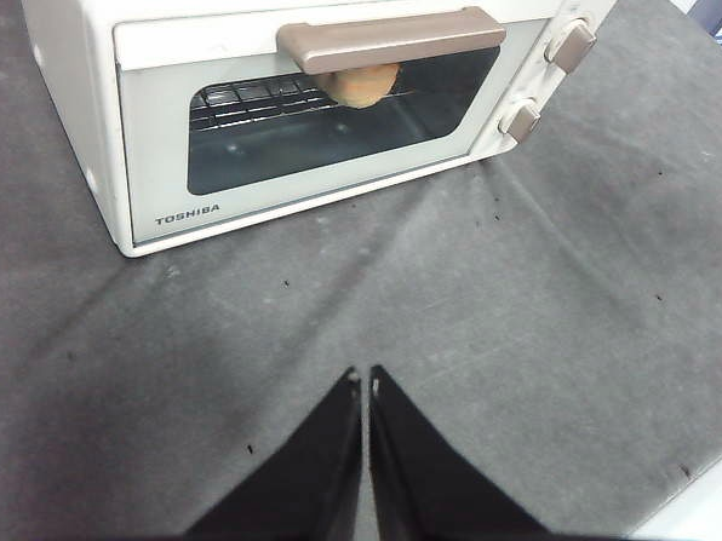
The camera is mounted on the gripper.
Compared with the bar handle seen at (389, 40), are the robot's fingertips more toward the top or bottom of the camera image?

Bottom

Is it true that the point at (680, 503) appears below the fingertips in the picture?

Yes

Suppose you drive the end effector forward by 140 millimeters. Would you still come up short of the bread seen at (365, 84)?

Yes

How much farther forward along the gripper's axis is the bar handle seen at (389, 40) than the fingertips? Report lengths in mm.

184 millimeters

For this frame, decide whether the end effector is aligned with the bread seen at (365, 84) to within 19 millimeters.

No

